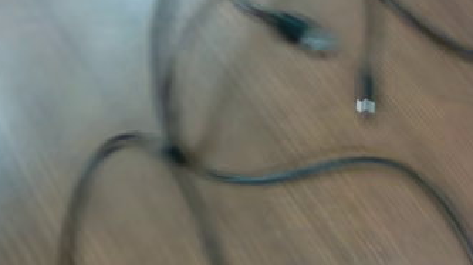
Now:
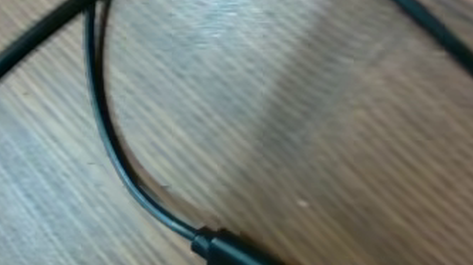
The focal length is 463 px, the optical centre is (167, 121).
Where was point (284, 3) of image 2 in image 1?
out of view
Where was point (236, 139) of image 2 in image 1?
out of view
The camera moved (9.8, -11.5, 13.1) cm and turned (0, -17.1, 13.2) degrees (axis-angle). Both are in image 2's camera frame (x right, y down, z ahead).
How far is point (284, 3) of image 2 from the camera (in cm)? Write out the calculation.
In image 1: out of view, so can't triangulate
Depth by eye ~ 11.3 cm
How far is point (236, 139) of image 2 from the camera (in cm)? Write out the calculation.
In image 1: out of view, so can't triangulate
Depth by eye ~ 11.9 cm
